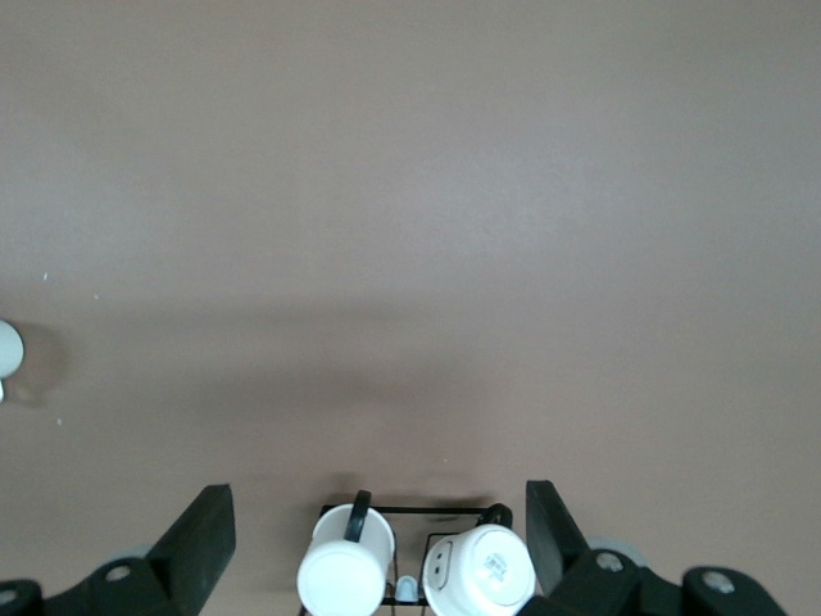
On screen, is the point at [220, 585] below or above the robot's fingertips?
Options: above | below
below
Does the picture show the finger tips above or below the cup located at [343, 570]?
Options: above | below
above
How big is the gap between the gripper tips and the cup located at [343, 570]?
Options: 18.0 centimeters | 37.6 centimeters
37.6 centimeters
